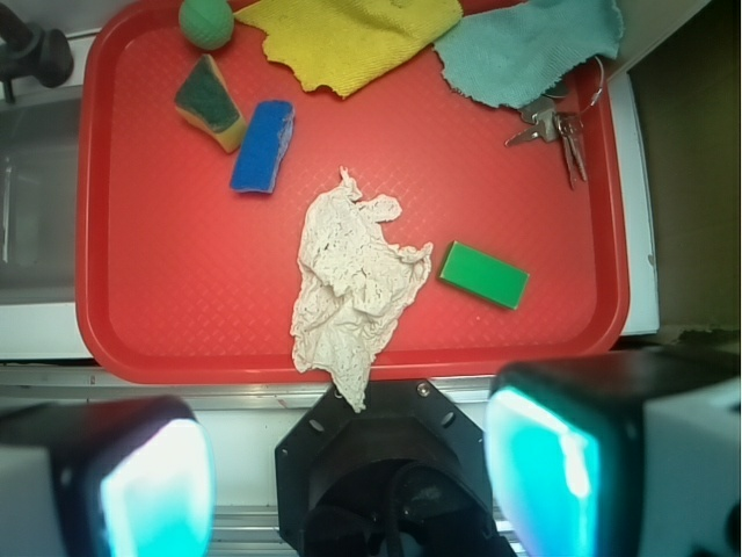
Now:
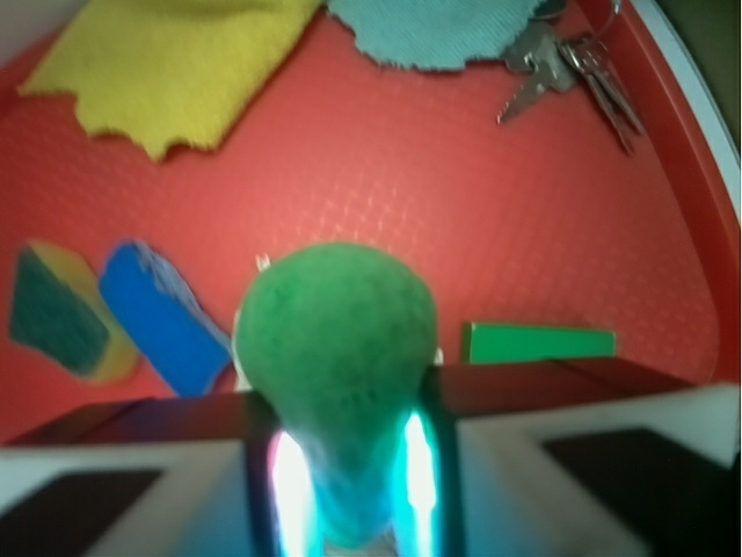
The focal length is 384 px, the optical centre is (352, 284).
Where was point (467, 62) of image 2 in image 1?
[500, 105]
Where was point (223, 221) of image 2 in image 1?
[334, 140]
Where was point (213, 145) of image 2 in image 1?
[344, 97]
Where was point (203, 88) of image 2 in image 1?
[350, 63]
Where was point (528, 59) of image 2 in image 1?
[534, 116]
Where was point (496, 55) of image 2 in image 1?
[517, 107]
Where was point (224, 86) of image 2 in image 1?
[363, 66]
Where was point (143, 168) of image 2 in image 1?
[295, 92]
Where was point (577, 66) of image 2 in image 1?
[560, 129]
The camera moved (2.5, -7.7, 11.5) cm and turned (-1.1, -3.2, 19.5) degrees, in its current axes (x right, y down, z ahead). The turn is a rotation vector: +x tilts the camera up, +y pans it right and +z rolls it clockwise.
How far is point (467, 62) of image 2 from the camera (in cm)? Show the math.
Same point in image 1: (500, 105)
Lens distortion: too large to triangulate
Estimated depth ≈ 17.7 cm
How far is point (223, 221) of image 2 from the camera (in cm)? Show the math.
Same point in image 1: (334, 140)
Lens distortion: small
With the camera's turn undone = (334, 140) rotated by (1.1, 3.2, -19.5) degrees = (307, 143)
Parallax in x = 307 - 223 = 84 px
Pixels from centre = 307 - 352 = -45 px
Depth = (focal length · move right - pixels from centre · move ahead) / parallax = (384 · 2.5 - (-45) · 11.5) / 84 = (960 - (-517.5)) / 84 = 1477.5 / 84 = 17.6 cm
